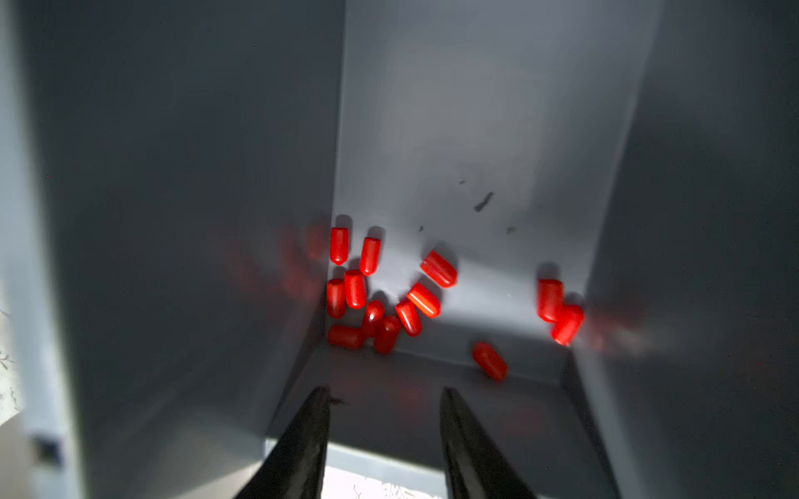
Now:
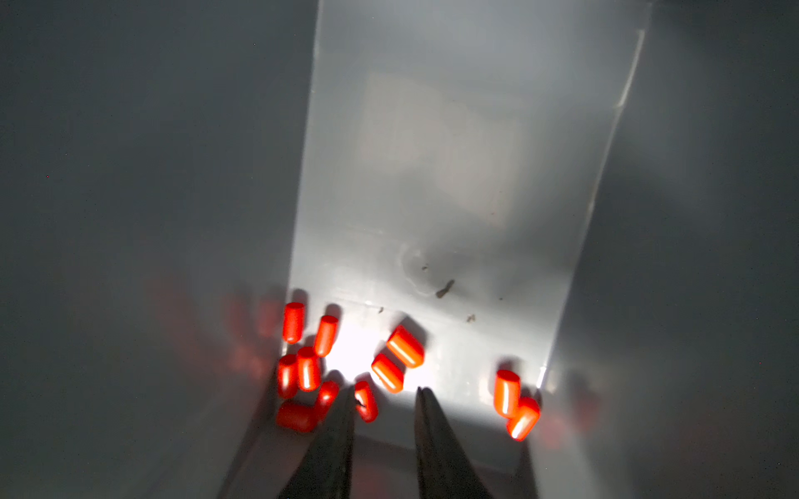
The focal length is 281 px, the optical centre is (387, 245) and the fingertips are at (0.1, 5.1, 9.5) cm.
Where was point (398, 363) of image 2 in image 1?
[434, 288]
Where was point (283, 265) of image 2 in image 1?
[327, 194]
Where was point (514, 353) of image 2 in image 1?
[555, 261]
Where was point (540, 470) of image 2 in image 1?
[587, 375]
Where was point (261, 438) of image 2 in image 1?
[314, 353]
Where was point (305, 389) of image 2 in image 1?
[353, 306]
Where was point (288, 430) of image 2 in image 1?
[338, 347]
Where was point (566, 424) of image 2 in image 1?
[612, 326]
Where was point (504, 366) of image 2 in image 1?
[546, 273]
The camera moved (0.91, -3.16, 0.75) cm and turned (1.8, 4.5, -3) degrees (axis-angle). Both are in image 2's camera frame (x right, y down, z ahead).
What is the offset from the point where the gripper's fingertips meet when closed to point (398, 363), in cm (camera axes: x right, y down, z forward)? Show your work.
In image 1: (434, 288)
Lens distortion: small
Without the rotation = (434, 288) rotated by (-1.8, -4.5, 3) degrees = (409, 298)
Parallax in y = 298 - 363 = -65 px
Pixels from centre = 298 - 245 = 53 px
Depth = (focal length * move down - pixels from centre * move ahead) / parallax = (281 * (-3.16) - 53 * 0.75) / (-65) = (-887.96 - 39.75) / (-65) = -927.71 / (-65) = 14.3 cm
Right of the camera: about 0.6 cm
Down from the camera: about 5.6 cm
From the fingertips = (right, down, depth) - fingertips = (0.6, 5.6, 14.3) - (0.1, 5.1, 9.5) = (0.5, 0.5, 4.8) cm
Between the fingers? no
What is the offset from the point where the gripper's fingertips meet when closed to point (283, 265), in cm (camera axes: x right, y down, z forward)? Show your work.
In image 1: (327, 194)
Lens distortion: small
Without the rotation = (327, 194) rotated by (-1.8, -4.5, 3) degrees = (306, 198)
Parallax in y = 198 - 265 = -67 px
Pixels from centre = 198 - 245 = -47 px
Depth = (focal length * move down - pixels from centre * move ahead) / parallax = (281 * (-3.16) - (-47) * 0.75) / (-67) = (-887.96 - (-35.25)) / (-67) = -852.71 / (-67) = 12.7 cm
Right of the camera = (x - centre x) * depth / focal length = (283 - 387) * 12.7 / 281 = -4.7 cm
Down from the camera = (y - centre y) * depth / focal length = (265 - 245) * 12.7 / 281 = 0.9 cm
From the fingertips = (right, down, depth) - fingertips = (-4.7, 0.9, 12.7) - (0.1, 5.1, 9.5) = (-4.8, -4.2, 3.2) cm
Between the fingers? no
